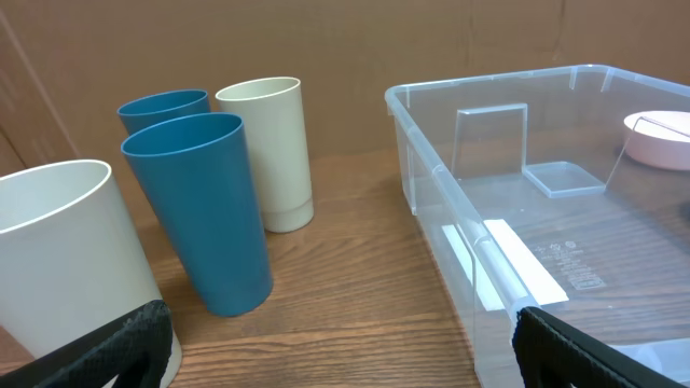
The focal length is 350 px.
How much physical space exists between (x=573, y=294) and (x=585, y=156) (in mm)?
250

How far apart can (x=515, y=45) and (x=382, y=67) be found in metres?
0.21

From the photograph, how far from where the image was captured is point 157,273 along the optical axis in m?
0.39

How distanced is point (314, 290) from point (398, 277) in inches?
3.25

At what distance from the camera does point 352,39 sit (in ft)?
1.74

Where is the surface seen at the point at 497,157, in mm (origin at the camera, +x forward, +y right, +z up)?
(464, 201, 50)

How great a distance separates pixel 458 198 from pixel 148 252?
15.01 inches

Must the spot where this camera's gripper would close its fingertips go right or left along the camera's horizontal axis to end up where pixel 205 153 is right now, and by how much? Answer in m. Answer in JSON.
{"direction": "left", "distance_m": 0.095}

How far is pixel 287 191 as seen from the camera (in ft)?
1.30

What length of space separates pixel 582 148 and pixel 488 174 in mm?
125

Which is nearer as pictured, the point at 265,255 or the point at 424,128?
the point at 265,255

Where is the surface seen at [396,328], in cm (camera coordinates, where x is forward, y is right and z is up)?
(29.1, 4.2, -11.1)

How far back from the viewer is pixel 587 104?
429mm

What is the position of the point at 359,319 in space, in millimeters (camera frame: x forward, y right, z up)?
(303, 11, -107)

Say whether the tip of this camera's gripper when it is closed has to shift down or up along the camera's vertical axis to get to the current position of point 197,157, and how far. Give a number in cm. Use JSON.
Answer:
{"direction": "up", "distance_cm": 5.9}

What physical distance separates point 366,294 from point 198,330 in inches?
6.03

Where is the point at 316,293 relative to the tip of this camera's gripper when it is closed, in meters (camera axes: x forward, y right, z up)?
(0.239, -0.028, -0.060)

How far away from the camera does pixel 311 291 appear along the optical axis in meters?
0.34

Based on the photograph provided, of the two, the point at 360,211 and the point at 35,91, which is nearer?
the point at 360,211

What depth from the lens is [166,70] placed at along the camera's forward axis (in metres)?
0.54

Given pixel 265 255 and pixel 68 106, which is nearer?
pixel 265 255

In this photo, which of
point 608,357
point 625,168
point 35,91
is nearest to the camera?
point 608,357

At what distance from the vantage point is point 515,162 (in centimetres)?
46.8

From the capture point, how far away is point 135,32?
51.1 cm

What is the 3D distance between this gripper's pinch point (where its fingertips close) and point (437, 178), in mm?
149

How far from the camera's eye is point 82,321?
0.20m

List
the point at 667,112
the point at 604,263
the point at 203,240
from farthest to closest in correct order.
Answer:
the point at 667,112
the point at 604,263
the point at 203,240
